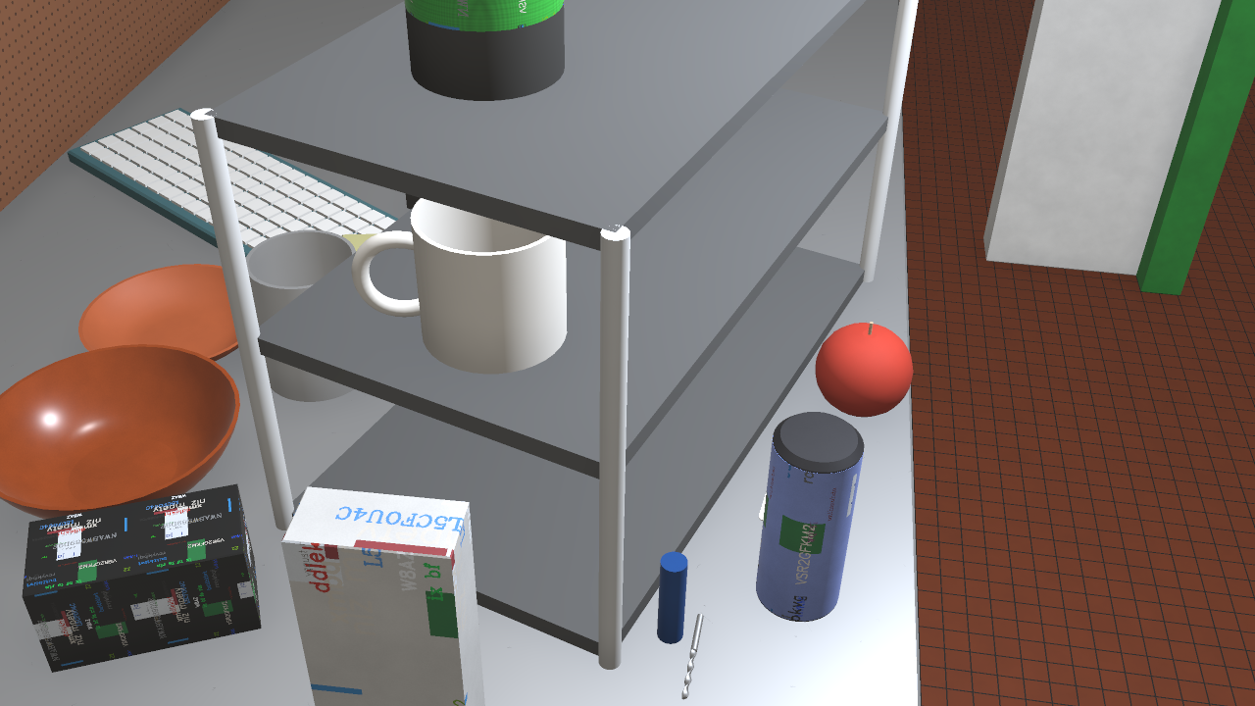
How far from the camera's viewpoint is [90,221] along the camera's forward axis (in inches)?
45.89

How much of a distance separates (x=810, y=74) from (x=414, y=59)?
2.711 ft

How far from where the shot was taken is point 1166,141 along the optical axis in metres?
2.286

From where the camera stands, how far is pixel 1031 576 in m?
1.825

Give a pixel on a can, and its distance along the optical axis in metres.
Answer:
(808, 515), 0.738 metres

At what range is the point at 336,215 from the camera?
1.149m

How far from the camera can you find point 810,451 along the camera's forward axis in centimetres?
72.5

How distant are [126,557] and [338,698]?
16.3 centimetres

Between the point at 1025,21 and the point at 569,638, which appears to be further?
the point at 1025,21

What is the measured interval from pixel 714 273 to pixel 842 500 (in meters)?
0.179

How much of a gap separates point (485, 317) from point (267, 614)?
0.249 m

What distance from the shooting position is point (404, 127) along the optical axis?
0.668 m

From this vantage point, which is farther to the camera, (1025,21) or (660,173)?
(1025,21)

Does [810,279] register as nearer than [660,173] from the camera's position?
No

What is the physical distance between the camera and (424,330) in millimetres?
750

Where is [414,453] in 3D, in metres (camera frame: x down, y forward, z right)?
(0.071, 0.900, -0.151)

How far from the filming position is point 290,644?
2.547 feet

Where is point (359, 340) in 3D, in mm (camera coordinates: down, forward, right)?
(-7, 761, -161)
